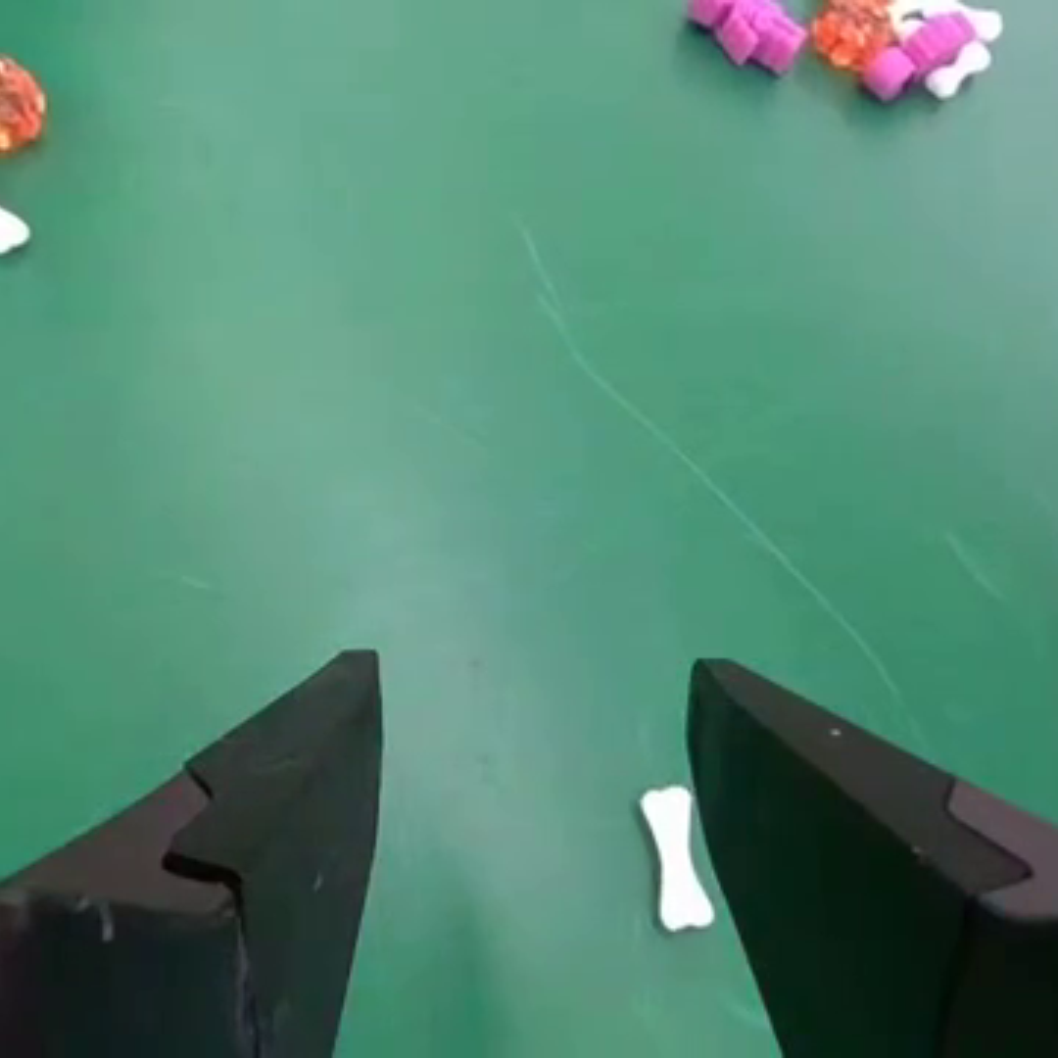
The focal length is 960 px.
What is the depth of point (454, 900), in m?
0.166
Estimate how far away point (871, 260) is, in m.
0.253
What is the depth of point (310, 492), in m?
0.197
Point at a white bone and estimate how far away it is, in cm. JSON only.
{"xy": [680, 862], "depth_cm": 17.5}
